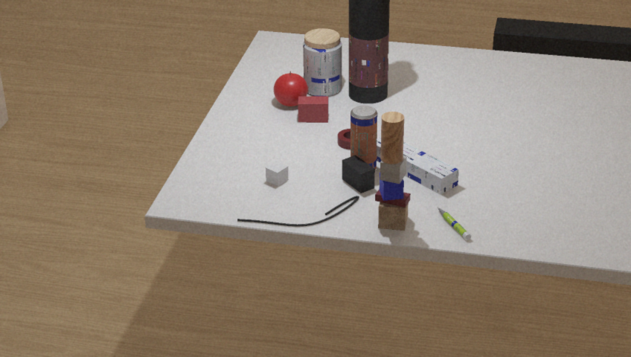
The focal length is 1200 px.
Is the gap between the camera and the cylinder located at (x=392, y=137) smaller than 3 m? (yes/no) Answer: yes
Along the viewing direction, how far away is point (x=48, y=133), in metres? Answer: 3.78 m
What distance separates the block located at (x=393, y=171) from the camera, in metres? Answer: 2.17 m
